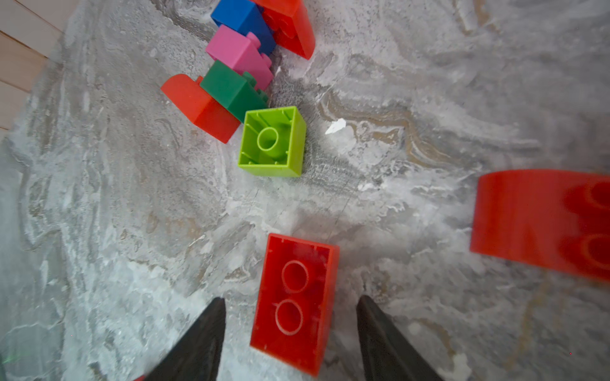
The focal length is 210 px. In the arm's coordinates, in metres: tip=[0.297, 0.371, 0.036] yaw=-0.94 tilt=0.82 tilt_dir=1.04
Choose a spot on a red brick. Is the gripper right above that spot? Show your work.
Red brick: at (294, 303)
Going straight down, the gripper lands at: (294, 309)
Gap right in the picture ≈ 0.001 m
Gap up in the picture ≈ 0.003 m
Picture right, in the arm's axes = (cos(yaw), sin(yaw)) = (cos(-0.94), sin(-0.94)) = (0.590, -0.808)
Picture up, in the arm's axes = (-sin(yaw), cos(yaw)) = (0.808, 0.590)
Move = gap right × picture right + gap up × picture up = 0.001 × (0.590, -0.808) + 0.003 × (0.808, 0.590) = (0.003, 0.001) m
Target = tip + move = (0.297, 0.371) + (0.003, 0.001) = (0.300, 0.372) m
Distance to move = √(0.003² + 0.001²) = 0.003 m
Lined up (within 0.02 m)? 0.003 < 0.02, so yes
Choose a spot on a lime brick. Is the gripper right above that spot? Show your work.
Lime brick: at (272, 142)
Going straight down, the gripper lands at: (294, 309)
Gap right in the picture ≈ -0.015 m
Gap up in the picture ≈ 0.081 m
Picture right, in the arm's axes = (cos(yaw), sin(yaw)) = (cos(-0.94), sin(-0.94)) = (0.590, -0.808)
Picture up, in the arm's axes = (-sin(yaw), cos(yaw)) = (0.808, 0.590)
Move = gap right × picture right + gap up × picture up = -0.015 × (0.590, -0.808) + 0.081 × (0.808, 0.590) = (0.057, 0.060) m
Target = tip + move = (0.297, 0.371) + (0.057, 0.060) = (0.354, 0.431) m
Distance to move = √(0.057² + 0.060²) = 0.083 m
Lined up (within 0.02 m)? 0.083 ≥ 0.02, so no
